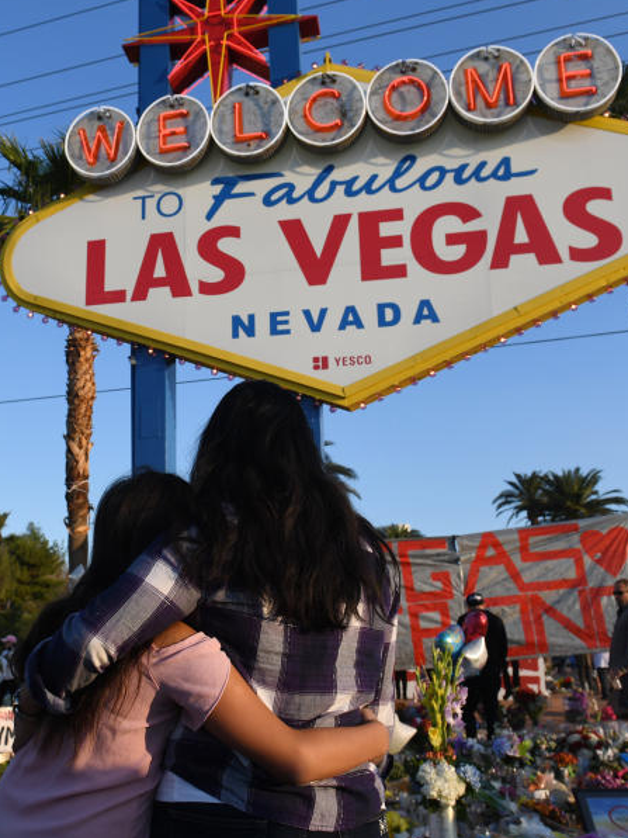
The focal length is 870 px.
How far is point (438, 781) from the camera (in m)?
4.285
